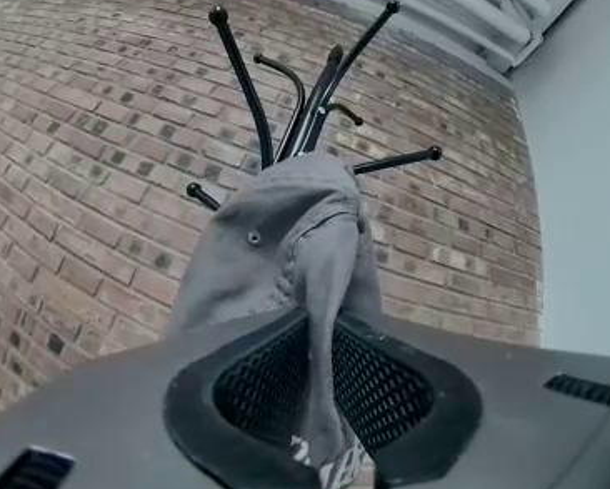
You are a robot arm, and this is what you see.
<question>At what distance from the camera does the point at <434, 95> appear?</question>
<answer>804 millimeters</answer>
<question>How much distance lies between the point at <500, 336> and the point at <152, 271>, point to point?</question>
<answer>949 millimeters</answer>
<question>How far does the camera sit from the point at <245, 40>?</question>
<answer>680 millimeters</answer>
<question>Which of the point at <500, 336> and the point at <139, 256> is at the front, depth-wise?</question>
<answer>the point at <139, 256></answer>
